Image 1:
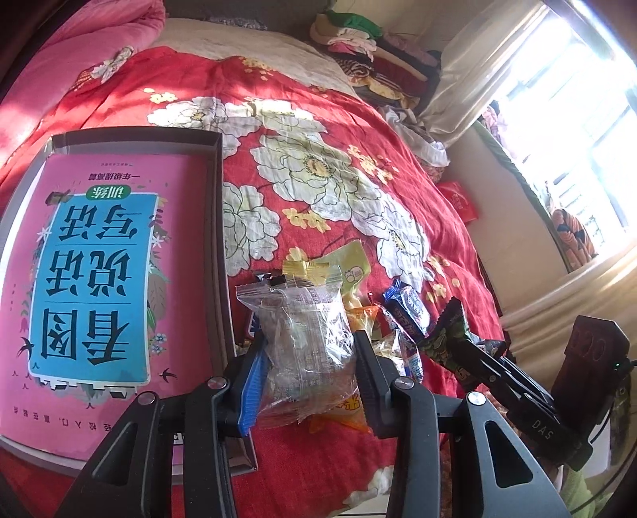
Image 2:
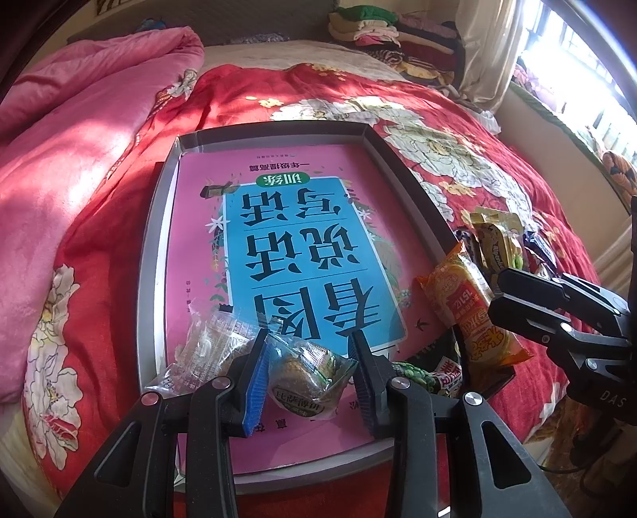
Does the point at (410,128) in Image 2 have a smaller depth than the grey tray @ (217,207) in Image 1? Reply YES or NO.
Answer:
NO
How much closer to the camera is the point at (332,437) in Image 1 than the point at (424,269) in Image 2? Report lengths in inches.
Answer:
1.0 in
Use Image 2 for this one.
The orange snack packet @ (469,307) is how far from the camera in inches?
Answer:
5.3 in
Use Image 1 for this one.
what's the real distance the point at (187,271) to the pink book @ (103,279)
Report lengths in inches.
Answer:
2.9 in
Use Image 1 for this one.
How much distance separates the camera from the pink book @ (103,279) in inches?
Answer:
5.4 in
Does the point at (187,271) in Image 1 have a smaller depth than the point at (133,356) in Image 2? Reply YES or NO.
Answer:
NO
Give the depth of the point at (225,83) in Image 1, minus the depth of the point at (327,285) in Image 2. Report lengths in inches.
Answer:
6.9 in
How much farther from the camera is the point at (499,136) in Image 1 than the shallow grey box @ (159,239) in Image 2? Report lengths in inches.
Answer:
42.1 in
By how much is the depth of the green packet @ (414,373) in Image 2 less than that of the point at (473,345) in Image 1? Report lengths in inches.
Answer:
1.1 in
